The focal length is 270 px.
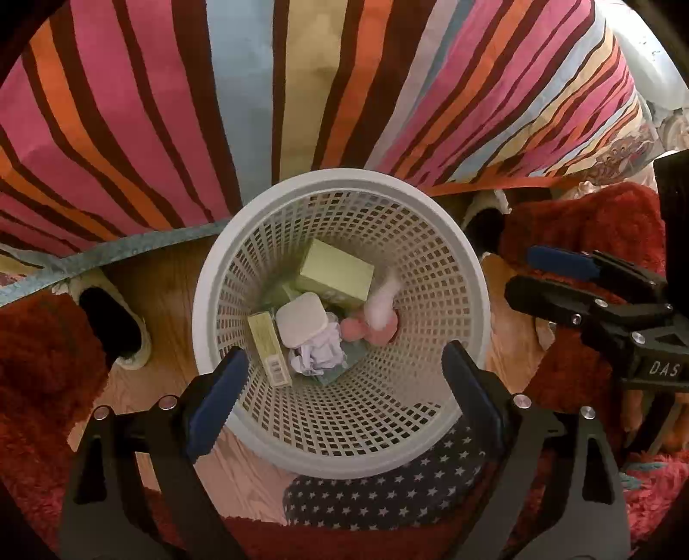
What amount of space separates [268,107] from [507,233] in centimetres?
38.4

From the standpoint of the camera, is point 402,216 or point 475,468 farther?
point 402,216

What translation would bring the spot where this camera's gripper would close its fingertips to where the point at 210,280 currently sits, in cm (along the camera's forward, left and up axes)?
(2.1, 8.4, 3.5)

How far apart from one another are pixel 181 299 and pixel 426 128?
0.383 meters

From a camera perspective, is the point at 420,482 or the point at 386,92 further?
the point at 420,482

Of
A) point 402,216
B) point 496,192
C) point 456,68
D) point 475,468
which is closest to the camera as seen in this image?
point 456,68

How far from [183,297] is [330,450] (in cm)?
30.3

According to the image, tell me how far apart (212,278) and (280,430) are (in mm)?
126

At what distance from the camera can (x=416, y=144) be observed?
0.218m

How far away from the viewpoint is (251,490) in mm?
321

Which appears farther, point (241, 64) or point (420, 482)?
point (420, 482)

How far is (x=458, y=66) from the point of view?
12.7 centimetres

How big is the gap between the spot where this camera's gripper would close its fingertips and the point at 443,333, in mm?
164

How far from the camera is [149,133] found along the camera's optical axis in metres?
0.111

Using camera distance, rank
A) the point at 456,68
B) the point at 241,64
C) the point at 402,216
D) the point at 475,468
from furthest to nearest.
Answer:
the point at 402,216, the point at 475,468, the point at 456,68, the point at 241,64

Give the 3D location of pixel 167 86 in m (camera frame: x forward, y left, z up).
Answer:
(0.088, 0.095, 0.104)

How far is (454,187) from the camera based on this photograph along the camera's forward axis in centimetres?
35.3

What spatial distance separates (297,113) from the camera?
14.8 centimetres

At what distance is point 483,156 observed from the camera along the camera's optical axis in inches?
10.32

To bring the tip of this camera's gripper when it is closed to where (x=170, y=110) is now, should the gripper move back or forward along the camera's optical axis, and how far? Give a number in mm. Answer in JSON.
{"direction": "back", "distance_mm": 26}

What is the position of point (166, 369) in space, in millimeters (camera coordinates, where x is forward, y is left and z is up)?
(321, 271, -136)

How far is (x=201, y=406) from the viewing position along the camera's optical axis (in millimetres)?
68

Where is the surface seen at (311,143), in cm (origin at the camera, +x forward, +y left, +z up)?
(18.2, 2.5, 10.4)

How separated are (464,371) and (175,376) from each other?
39.9cm

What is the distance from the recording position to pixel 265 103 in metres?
0.131

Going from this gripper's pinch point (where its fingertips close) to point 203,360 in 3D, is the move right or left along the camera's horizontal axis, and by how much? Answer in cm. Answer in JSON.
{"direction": "left", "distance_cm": 8.9}

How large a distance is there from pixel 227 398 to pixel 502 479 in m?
0.092
